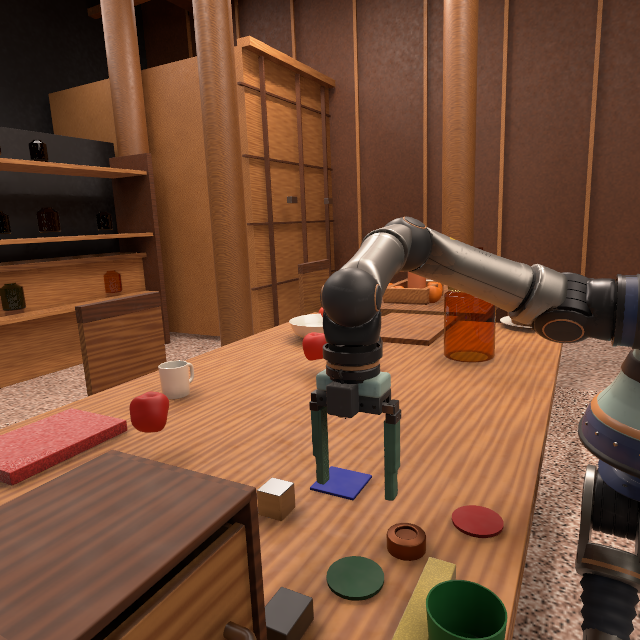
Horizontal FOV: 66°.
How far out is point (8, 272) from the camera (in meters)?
4.055

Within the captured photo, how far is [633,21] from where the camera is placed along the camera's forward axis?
462.2 centimetres

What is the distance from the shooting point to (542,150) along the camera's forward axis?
203.88 inches

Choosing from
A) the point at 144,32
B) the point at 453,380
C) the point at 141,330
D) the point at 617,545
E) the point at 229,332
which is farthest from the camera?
the point at 144,32

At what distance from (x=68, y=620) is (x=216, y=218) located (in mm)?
3393

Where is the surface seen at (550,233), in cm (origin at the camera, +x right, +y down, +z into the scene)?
(249.1, -93.5, 529.4)

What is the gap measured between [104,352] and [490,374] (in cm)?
154.6

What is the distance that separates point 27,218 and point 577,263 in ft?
18.287

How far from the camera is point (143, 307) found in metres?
2.239

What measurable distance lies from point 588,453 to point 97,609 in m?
2.772

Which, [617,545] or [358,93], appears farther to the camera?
[358,93]

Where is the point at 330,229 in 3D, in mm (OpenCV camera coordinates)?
(138, -1186, 6418)

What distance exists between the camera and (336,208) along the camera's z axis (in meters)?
6.412

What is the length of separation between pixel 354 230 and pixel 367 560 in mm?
5887

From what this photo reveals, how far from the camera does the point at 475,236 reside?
566.3 centimetres

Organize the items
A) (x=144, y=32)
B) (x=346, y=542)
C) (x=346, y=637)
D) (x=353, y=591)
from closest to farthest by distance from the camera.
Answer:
(x=346, y=637) < (x=353, y=591) < (x=346, y=542) < (x=144, y=32)

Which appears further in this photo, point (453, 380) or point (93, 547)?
point (453, 380)

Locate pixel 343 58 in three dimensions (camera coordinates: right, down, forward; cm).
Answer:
(28.7, -319.6, 598.7)

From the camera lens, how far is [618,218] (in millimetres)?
4978

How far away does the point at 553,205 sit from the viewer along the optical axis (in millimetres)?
5229

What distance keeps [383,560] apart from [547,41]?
577.5 cm

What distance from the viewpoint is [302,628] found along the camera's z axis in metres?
0.557

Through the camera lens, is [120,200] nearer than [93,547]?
No
